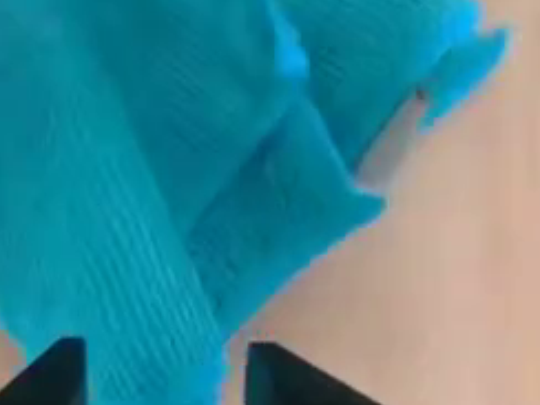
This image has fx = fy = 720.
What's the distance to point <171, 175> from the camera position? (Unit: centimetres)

15.7 centimetres

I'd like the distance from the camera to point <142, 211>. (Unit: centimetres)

14.8 centimetres

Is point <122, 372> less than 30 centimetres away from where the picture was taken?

Yes

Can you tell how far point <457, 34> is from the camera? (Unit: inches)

6.7 inches

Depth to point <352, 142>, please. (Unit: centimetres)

16.6 centimetres

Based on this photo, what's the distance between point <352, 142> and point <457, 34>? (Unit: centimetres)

3.2 centimetres

